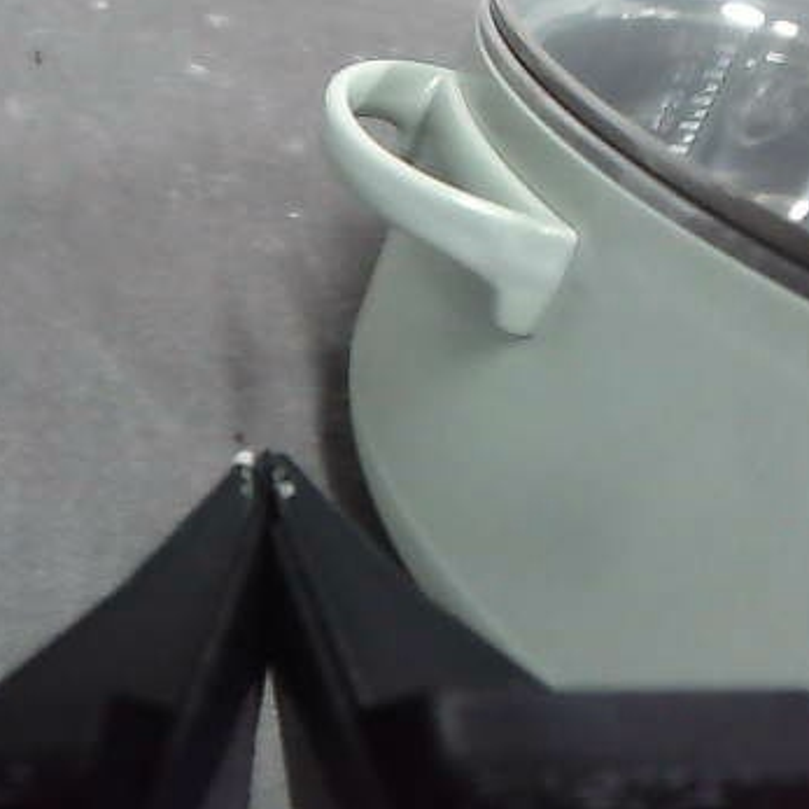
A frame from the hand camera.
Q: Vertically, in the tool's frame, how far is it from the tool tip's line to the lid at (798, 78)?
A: Up 13mm.
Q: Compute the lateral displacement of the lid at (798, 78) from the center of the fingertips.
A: Right 168mm.
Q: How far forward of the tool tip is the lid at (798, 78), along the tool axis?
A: 220mm.
